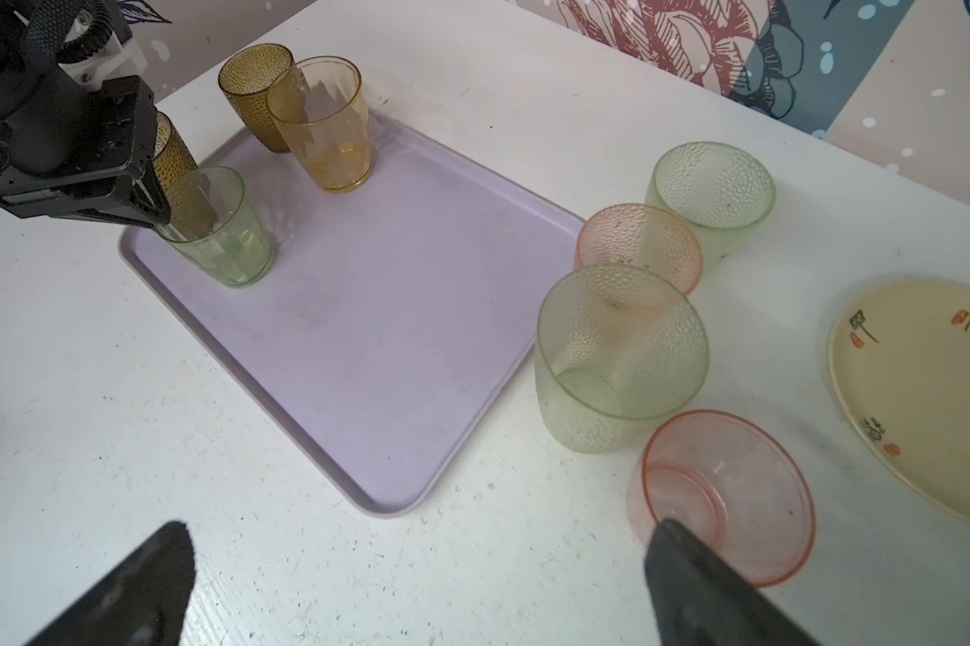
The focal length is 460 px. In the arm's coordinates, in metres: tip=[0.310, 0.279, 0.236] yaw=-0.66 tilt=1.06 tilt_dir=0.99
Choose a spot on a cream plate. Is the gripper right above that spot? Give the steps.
Cream plate: pixel (966, 401)
Spot straight below the gripper: (469, 584)
Offset right in the picture ≈ 0.318 m
Offset up in the picture ≈ 0.088 m
Picture right, in the arm's axes = (cos(yaw), sin(yaw)) = (cos(-0.66), sin(-0.66)) = (0.790, -0.613)
Picture up, in the arm's axes = (-sin(yaw), cos(yaw)) = (0.613, 0.790)
Move = offset right · picture right + offset up · picture up = 0.318 · (0.790, -0.613) + 0.088 · (0.613, 0.790) = (0.305, -0.125) m
Goal = tip + move = (0.310, 0.279) + (0.305, -0.125) = (0.615, 0.154) m
Length of the move = √(0.305² + (-0.125)²) = 0.330 m
Lined up (within 0.02 m)? 0.330 ≥ 0.02, so no
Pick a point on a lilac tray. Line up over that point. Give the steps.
Lilac tray: pixel (371, 316)
Spot straight below the gripper: (469, 584)
Offset right in the picture ≈ -0.069 m
Offset up in the picture ≈ 0.175 m
Picture right, in the arm's axes = (cos(yaw), sin(yaw)) = (cos(-0.66), sin(-0.66)) = (0.790, -0.613)
Picture up, in the arm's axes = (-sin(yaw), cos(yaw)) = (0.613, 0.790)
Move = offset right · picture right + offset up · picture up = -0.069 · (0.790, -0.613) + 0.175 · (0.613, 0.790) = (0.053, 0.181) m
Goal = tip + move = (0.310, 0.279) + (0.053, 0.181) = (0.363, 0.460) m
Length of the move = √(0.053² + 0.181²) = 0.189 m
Lined up before moving (within 0.02 m)? 0.189 ≥ 0.02, so no
